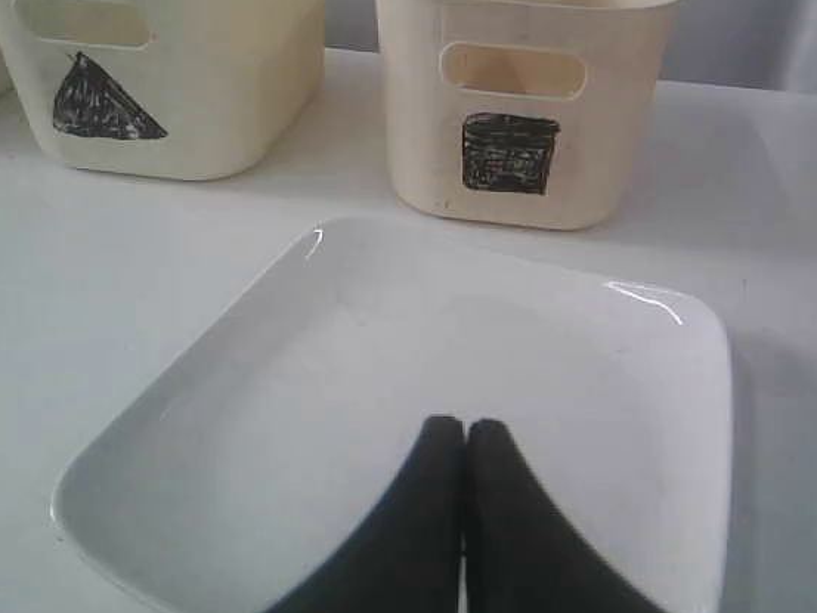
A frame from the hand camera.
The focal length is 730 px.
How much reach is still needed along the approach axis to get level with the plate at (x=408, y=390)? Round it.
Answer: About 0.21 m along the axis.
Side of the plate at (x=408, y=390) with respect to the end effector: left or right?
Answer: That's left.
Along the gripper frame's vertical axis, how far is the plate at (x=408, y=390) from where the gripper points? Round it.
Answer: Move the gripper 0.10 m down.
